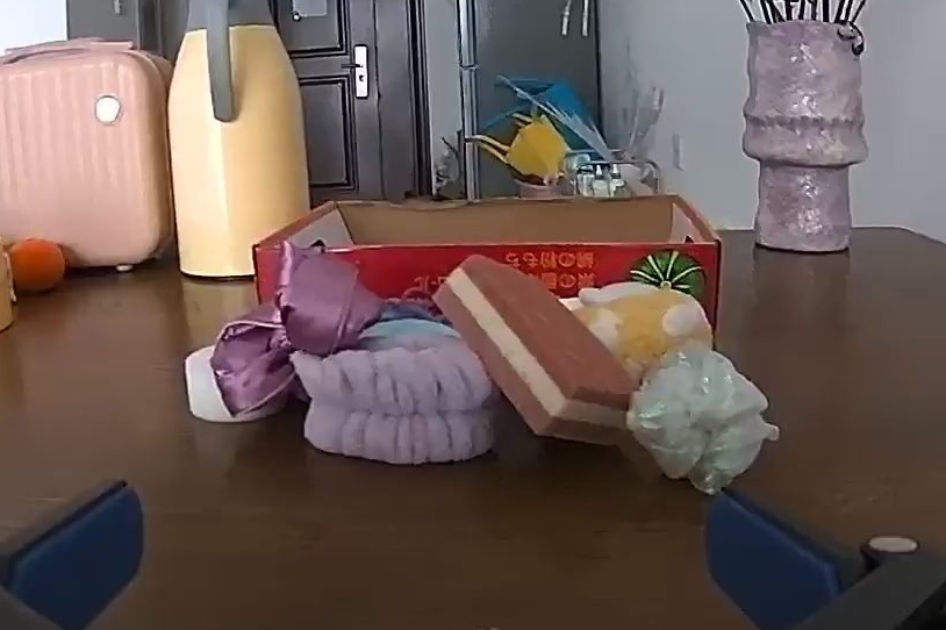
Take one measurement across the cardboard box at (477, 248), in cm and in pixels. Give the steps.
Actual size: about 34.2 cm
Edges: (264, 238), (720, 260)
Size in the image = sqrt((720 - 264)^2 + (260 - 238)^2) = 457 px
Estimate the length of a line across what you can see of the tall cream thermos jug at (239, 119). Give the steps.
Actual size: about 13.5 cm
Edges: (168, 126), (301, 114)
Size in the image = sqrt((301 - 168)^2 + (126 - 114)^2) = 134 px
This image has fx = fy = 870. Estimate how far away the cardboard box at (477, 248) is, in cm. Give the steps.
Depth = focal length * actual size / size in the image = 870 * 34.2 / 457 = 65.1 cm
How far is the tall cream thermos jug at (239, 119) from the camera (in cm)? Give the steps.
Depth = focal length * actual size / size in the image = 870 * 13.5 / 134 = 87.6 cm
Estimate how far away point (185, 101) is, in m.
0.820
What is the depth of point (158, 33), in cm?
415.5
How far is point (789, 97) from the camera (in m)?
0.816
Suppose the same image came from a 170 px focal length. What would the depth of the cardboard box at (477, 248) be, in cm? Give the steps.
Depth = focal length * actual size / size in the image = 170 * 34.2 / 457 = 12.7 cm
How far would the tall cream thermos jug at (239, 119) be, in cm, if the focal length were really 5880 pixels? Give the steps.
Depth = focal length * actual size / size in the image = 5880 * 13.5 / 134 = 592.4 cm
